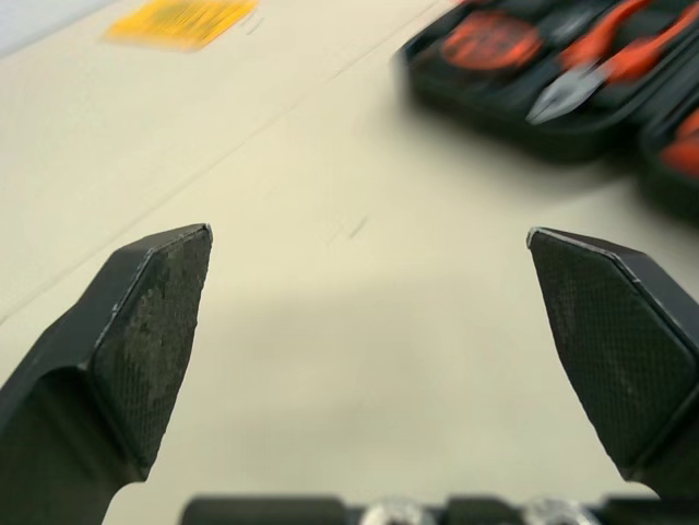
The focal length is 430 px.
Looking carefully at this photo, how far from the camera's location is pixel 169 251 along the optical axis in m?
0.07

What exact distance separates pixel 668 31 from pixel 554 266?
23.6 cm

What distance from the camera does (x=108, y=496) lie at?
0.06 m

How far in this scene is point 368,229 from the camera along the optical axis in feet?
0.80

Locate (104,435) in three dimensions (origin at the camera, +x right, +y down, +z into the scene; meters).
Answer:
(-0.036, 0.025, 0.060)

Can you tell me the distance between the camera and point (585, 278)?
0.08 meters

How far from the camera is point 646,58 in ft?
0.73

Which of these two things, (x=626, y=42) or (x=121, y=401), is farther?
(x=626, y=42)

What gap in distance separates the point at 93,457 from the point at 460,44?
0.29 meters

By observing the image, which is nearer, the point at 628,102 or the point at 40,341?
the point at 40,341

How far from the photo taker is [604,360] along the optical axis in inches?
2.80

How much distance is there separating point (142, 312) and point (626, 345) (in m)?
0.07

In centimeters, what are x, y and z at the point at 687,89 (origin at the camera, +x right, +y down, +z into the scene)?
(16.9, -8.6, 20.9)

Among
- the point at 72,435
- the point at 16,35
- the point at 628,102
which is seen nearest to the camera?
the point at 72,435

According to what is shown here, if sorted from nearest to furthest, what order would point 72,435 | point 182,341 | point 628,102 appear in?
1. point 72,435
2. point 182,341
3. point 628,102

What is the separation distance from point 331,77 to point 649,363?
34.0 centimetres

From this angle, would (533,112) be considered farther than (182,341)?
Yes

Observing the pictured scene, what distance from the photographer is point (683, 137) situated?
0.19 m

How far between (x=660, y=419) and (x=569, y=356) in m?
0.02

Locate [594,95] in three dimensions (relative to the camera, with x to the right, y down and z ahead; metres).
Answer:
(0.130, -0.089, 0.224)

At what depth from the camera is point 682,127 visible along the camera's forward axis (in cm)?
19.7

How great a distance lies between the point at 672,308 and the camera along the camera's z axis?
0.06 m
